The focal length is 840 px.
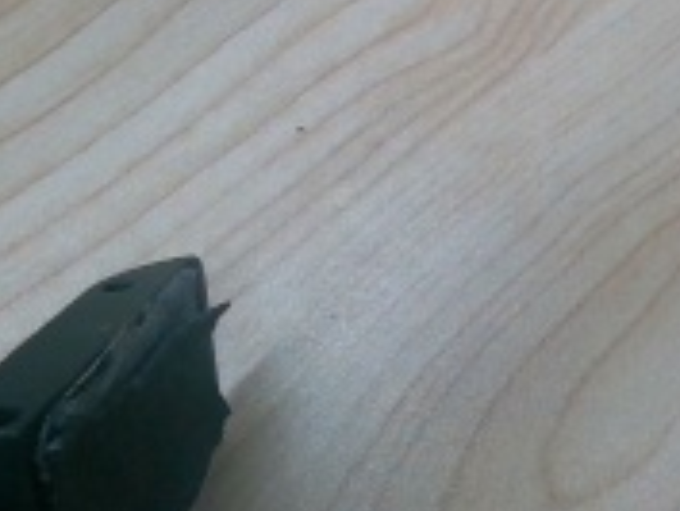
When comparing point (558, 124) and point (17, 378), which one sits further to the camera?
point (558, 124)

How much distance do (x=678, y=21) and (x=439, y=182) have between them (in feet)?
0.15

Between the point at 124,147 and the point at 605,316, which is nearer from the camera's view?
the point at 605,316

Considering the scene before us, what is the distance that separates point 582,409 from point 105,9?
0.10m

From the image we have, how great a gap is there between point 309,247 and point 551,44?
0.161 ft

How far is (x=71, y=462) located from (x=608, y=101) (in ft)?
0.29

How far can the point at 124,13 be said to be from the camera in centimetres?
14.0

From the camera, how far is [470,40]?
129mm

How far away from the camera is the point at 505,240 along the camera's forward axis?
11.1 cm

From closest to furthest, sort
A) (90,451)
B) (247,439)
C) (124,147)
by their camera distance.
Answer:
(90,451) < (247,439) < (124,147)

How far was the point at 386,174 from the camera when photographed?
11.9 centimetres

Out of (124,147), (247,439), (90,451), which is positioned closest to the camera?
(90,451)

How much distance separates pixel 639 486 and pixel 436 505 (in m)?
0.02

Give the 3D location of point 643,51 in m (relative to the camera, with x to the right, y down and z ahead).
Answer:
(0.046, -0.031, 0.123)

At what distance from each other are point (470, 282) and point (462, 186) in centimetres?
1.5

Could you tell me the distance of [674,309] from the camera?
0.336 ft

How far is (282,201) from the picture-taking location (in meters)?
0.12

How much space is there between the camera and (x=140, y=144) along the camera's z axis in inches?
5.01

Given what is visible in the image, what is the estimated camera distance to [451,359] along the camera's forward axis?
0.10 metres

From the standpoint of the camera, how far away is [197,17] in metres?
0.14

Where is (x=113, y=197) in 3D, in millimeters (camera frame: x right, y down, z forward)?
(-31, -8, 123)

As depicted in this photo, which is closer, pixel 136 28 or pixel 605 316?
pixel 605 316

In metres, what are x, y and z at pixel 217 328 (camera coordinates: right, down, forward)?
(-0.015, 0.010, 0.111)
